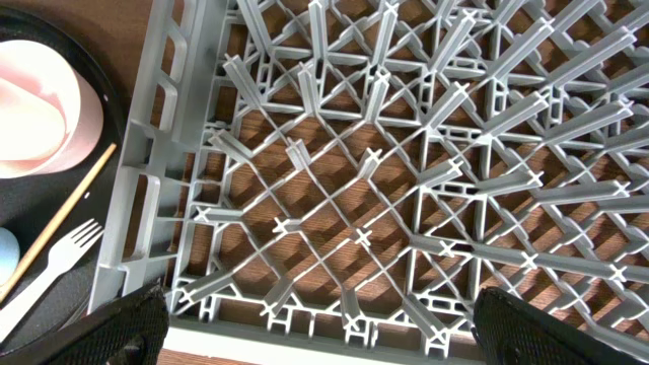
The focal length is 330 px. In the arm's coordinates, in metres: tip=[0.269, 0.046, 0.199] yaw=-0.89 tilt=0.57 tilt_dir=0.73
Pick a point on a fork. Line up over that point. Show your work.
Fork: at (68, 249)
Where the gripper would land: (329, 252)
Gap right in the picture ≈ -0.242 m
Gap up in the picture ≈ 0.000 m
Picture right, in the arm's axes = (cos(yaw), sin(yaw)) = (cos(-0.89), sin(-0.89)) = (0.629, -0.777)
Picture up, in the arm's axes = (-sin(yaw), cos(yaw)) = (0.777, 0.629)
Move = gap right × picture right + gap up × picture up = -0.242 × (0.629, -0.777) + 0.000 × (0.777, 0.629) = (-0.152, 0.188) m
Goal = tip + move = (0.269, 0.046) + (-0.152, 0.188) = (0.117, 0.234) m
Length of the move = √((-0.152)² + 0.188²) = 0.242 m
Already lined up (within 0.02 m)? 0.242 ≥ 0.02, so no
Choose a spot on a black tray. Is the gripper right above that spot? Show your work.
Black tray: at (34, 196)
Where the gripper would land: (329, 252)
Gap right in the picture ≈ -0.289 m
Gap up in the picture ≈ 0.051 m
Picture right, in the arm's axes = (cos(yaw), sin(yaw)) = (cos(-0.89), sin(-0.89)) = (0.629, -0.777)
Picture up, in the arm's axes = (-sin(yaw), cos(yaw)) = (0.777, 0.629)
Move = gap right × picture right + gap up × picture up = -0.289 × (0.629, -0.777) + 0.051 × (0.777, 0.629) = (-0.142, 0.257) m
Goal = tip + move = (0.269, 0.046) + (-0.142, 0.257) = (0.127, 0.303) m
Length of the move = √((-0.142)² + 0.257²) = 0.294 m
Lined up (within 0.02 m)? 0.294 ≥ 0.02, so no
